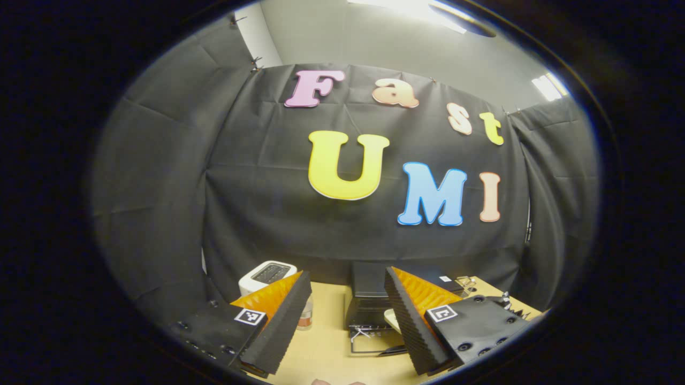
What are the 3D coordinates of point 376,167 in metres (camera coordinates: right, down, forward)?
(0.144, -0.137, 0.702)

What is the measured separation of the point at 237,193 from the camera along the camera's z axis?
26.33 inches

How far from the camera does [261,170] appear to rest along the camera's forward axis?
2.275ft

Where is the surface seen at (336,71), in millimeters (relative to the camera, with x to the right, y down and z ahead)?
(-35, -829, 752)

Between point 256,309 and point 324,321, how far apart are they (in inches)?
20.25

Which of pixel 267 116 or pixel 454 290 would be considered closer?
pixel 454 290

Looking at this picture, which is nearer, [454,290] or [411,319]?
[411,319]

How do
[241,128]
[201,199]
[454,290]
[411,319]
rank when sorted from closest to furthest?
[411,319] < [454,290] < [201,199] < [241,128]

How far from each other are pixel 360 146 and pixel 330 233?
451 millimetres

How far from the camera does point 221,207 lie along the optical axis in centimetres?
65.2

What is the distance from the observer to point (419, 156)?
723 mm

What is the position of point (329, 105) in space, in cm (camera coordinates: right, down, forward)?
(-6.2, -51.7, 74.2)

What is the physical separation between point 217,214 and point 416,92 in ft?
4.160

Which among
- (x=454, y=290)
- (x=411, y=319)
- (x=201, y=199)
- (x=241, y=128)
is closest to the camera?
(x=411, y=319)

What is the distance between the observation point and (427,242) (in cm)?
70.3

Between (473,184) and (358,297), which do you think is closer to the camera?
(358,297)

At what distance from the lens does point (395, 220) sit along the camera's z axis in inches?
27.94

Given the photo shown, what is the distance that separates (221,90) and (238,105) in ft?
0.532

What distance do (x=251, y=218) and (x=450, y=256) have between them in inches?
38.45

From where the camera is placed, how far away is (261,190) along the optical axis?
68.8 centimetres

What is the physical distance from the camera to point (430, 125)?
726mm

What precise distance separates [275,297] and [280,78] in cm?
112.2

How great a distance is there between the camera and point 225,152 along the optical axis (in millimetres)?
673
